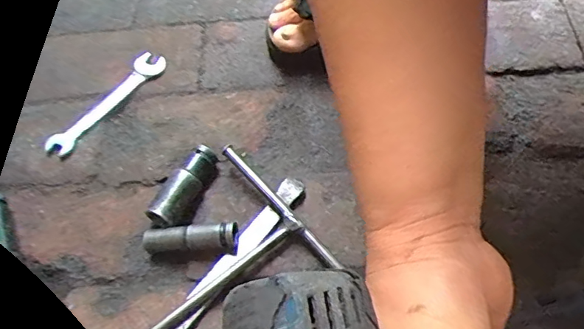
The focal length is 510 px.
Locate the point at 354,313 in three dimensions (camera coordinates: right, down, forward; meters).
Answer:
(0.021, 0.050, 0.171)

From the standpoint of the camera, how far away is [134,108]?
1.761ft

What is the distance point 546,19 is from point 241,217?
39.1 cm

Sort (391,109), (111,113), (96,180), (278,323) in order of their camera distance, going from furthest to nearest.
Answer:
1. (111,113)
2. (96,180)
3. (391,109)
4. (278,323)

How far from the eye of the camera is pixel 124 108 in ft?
1.77

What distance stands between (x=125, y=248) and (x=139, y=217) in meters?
0.03

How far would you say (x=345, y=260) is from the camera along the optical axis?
1.406ft

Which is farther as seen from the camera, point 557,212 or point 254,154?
point 254,154

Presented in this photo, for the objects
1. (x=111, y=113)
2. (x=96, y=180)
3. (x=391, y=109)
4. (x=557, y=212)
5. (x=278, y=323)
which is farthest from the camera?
(x=111, y=113)

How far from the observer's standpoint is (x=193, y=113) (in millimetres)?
525

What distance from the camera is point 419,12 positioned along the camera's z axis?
207 millimetres

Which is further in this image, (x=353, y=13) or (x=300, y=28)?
(x=300, y=28)

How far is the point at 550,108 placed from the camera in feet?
1.62

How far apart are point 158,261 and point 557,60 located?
1.452ft

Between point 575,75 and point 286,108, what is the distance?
0.970 feet

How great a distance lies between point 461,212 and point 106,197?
1.193 ft

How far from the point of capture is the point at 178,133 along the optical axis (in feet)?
1.68

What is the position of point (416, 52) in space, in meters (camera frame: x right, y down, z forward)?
(0.050, -0.045, 0.204)

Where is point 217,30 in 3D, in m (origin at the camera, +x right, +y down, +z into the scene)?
(-0.086, -0.154, 0.583)

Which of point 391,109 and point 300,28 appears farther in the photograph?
point 300,28

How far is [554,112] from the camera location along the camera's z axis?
19.27 inches

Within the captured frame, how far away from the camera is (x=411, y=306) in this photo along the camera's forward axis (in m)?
0.18
